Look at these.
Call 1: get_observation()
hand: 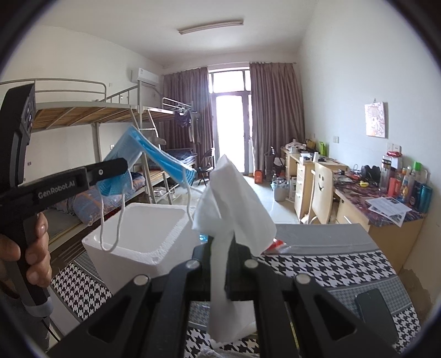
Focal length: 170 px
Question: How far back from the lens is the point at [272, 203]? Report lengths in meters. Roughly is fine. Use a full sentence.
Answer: From where the picture was taken, the point at [272, 203] is about 2.5 m away.

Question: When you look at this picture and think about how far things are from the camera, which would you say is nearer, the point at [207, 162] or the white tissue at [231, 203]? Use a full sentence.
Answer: Looking at the point at [207, 162] and the white tissue at [231, 203], the camera sits closer to the white tissue at [231, 203].

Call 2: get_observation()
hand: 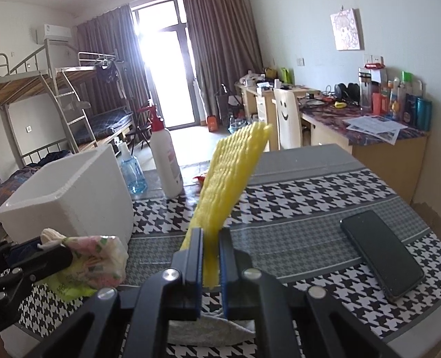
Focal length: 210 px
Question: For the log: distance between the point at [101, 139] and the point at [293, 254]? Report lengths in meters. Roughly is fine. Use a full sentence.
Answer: The point at [101, 139] and the point at [293, 254] are 3.0 m apart.

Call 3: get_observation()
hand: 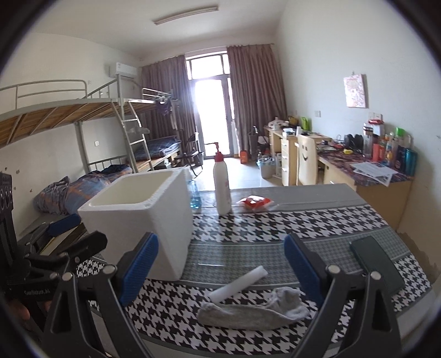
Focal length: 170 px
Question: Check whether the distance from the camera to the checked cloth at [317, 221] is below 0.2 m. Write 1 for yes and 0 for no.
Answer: 0

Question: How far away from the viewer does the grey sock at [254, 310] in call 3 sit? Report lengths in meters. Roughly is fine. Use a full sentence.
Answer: The photo places the grey sock at [254, 310] in call 3 at a depth of 0.2 m.

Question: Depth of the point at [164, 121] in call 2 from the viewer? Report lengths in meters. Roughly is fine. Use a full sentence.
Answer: The distance between the lens and the point at [164, 121] in call 2 is 3.8 m.

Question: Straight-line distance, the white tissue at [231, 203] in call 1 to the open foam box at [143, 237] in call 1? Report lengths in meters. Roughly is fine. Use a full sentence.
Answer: A straight line from the white tissue at [231, 203] in call 1 to the open foam box at [143, 237] in call 1 would be 0.3 m long.

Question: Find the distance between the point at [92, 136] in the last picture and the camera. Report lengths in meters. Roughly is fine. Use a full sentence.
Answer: The distance from the camera to the point at [92, 136] in the last picture is 2.1 m.

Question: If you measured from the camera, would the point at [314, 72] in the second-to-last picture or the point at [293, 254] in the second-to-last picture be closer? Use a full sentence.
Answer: Looking at the point at [314, 72] in the second-to-last picture and the point at [293, 254] in the second-to-last picture, what sits nearer the lens is the point at [293, 254] in the second-to-last picture.

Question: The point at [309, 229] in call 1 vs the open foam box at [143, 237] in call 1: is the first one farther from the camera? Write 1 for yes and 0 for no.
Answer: 1

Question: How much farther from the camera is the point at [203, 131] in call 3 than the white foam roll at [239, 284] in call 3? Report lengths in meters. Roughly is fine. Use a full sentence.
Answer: Along the optical axis, the point at [203, 131] in call 3 is offset behind the white foam roll at [239, 284] in call 3 by 3.6 m.

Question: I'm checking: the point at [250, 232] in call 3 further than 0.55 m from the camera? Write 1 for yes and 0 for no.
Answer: 0

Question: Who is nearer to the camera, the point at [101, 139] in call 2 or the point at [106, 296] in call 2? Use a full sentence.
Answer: Comparing the point at [101, 139] in call 2 and the point at [106, 296] in call 2, the smaller distance from the camera belongs to the point at [106, 296] in call 2.

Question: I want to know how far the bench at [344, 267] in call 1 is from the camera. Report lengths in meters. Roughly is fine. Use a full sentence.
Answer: The camera is separated from the bench at [344, 267] in call 1 by 0.3 m.

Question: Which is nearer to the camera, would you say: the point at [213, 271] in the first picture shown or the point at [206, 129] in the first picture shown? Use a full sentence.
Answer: When the point at [213, 271] in the first picture shown and the point at [206, 129] in the first picture shown are compared by distance to the camera, the closer is the point at [213, 271] in the first picture shown.

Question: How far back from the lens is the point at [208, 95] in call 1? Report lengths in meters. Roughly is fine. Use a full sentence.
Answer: The point at [208, 95] in call 1 is at a depth of 3.4 m.

